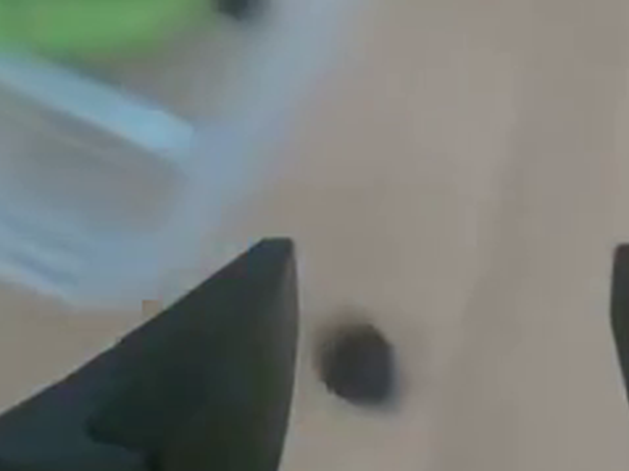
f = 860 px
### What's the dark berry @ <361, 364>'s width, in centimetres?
2.4 centimeters

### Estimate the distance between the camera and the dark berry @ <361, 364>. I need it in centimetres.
26.2 centimeters

